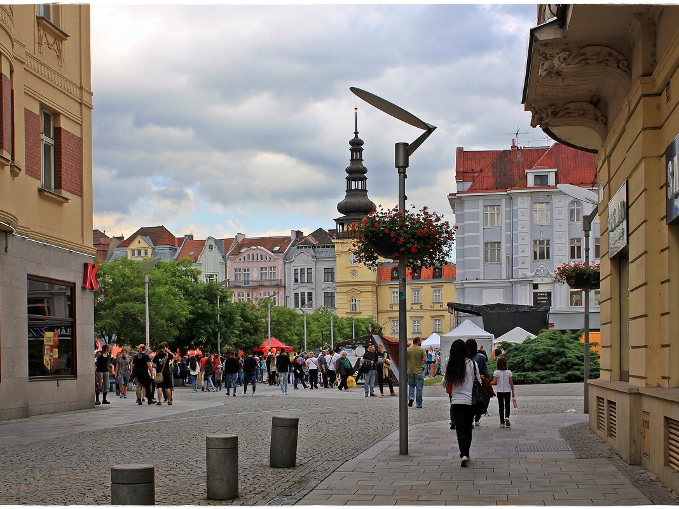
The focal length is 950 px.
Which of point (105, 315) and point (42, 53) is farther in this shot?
point (105, 315)

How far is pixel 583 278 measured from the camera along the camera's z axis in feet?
71.2

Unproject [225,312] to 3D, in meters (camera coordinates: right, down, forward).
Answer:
(-7.99, 4.05, 66.57)

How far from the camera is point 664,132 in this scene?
398 inches

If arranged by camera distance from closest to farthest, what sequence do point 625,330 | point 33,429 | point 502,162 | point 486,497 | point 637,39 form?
point 486,497, point 637,39, point 625,330, point 33,429, point 502,162

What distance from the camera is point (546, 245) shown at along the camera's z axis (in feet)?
248

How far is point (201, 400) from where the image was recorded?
30.8 m

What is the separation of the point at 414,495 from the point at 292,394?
87.6 feet

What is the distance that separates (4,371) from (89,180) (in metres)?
6.88

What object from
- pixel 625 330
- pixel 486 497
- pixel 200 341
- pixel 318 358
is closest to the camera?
pixel 486 497

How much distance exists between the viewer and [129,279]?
185 ft

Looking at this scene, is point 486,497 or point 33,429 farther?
point 33,429

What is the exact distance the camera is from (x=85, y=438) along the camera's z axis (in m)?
16.0

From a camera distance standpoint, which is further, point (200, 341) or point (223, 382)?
point (200, 341)

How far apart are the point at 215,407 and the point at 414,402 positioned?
5.56 metres

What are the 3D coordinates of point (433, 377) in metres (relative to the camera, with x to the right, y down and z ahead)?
(5.24, 6.89, 53.12)

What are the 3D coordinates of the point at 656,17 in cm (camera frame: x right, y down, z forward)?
(355, -266, 1065)

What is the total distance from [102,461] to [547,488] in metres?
5.94

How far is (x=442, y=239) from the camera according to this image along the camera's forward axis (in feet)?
44.8

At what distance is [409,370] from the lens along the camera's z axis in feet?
77.2

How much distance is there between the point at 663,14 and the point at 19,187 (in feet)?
49.1

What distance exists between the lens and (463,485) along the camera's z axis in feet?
32.1

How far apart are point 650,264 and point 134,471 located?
19.4 feet
